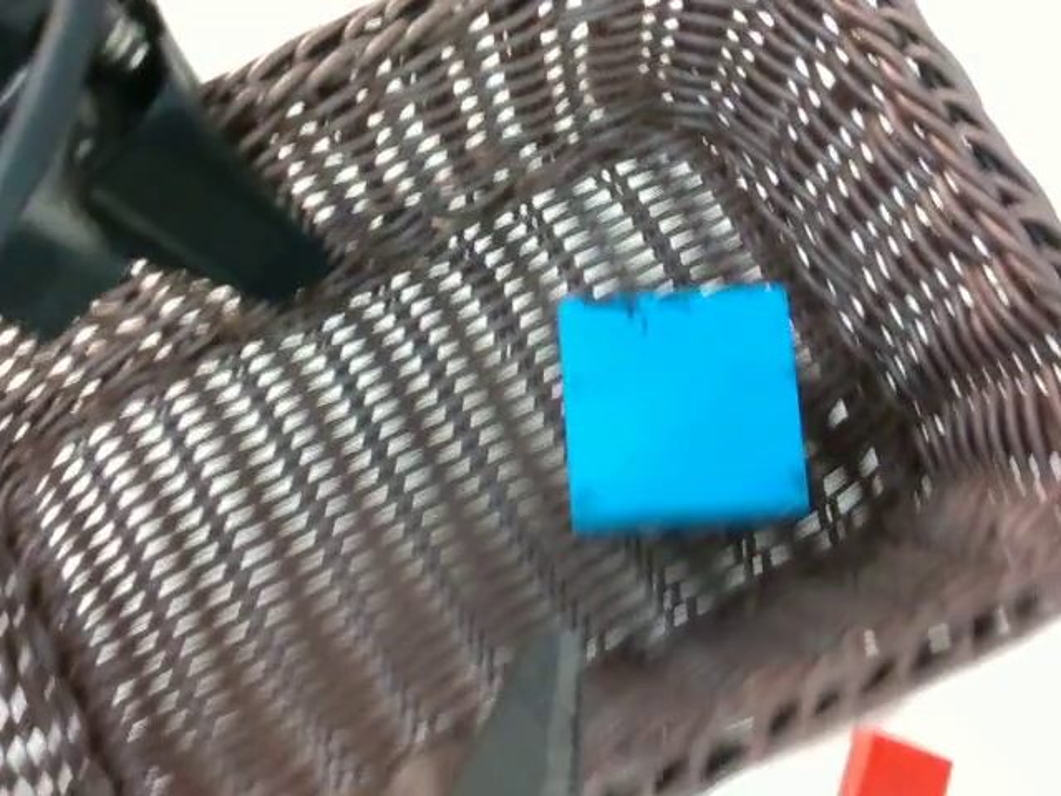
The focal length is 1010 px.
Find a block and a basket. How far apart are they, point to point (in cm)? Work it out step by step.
Block: pixel (680, 407), depth ≈ 21.7 cm
Basket: pixel (300, 499), depth ≈ 34.4 cm
Difference in the image plane ≈ 11.4 cm
Depth difference = 34.4 - 21.7 = 12.7 cm
Total distance = √(difference in the image plane² + depth difference²) = √(11.4² + 12.7²) = 17.1 cm
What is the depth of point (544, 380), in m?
0.349
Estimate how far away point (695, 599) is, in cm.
32.3
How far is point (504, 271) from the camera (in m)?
0.362
